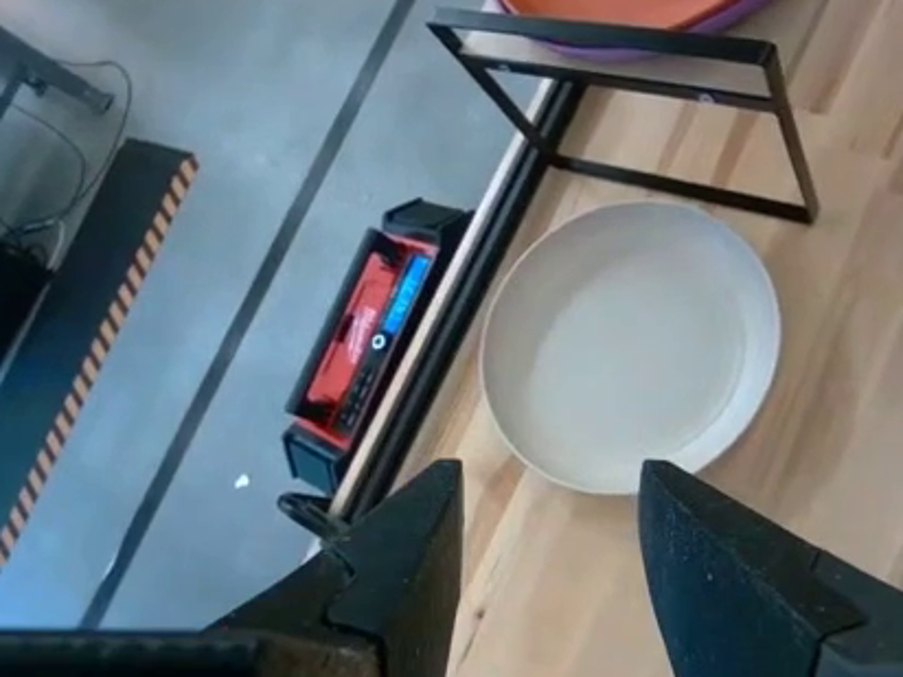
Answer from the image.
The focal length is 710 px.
Operator: Quick question: if the gripper goes left, does it move away from the purple plate at pixel (x=737, y=12)? (Y/N)
Robot: Y.
Operator: Determine whether the gripper fingers lie to the left or right of the white plate at pixel (x=630, y=338) in image coordinates.
Robot: Left.
Operator: To reach the purple plate at pixel (x=737, y=12), which vertical direction in the picture must the white plate at pixel (x=630, y=338) travel?
Robot: Up.
